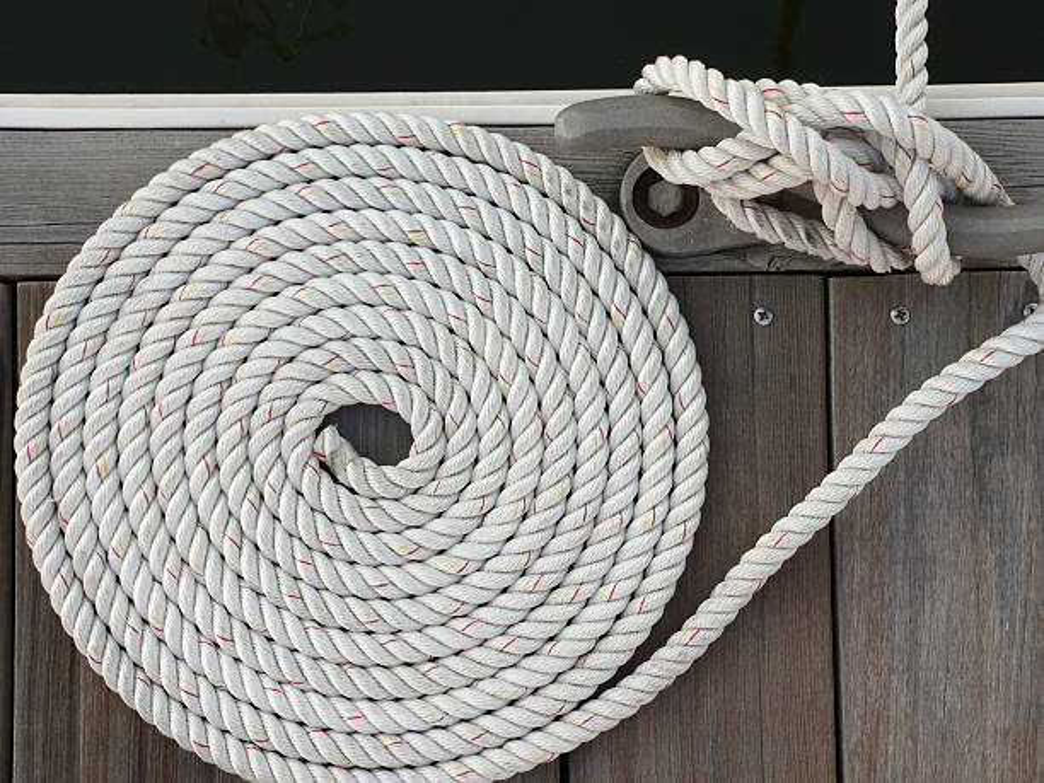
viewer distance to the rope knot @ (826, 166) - 89.8 centimeters
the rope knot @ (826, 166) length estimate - 20.0 centimeters
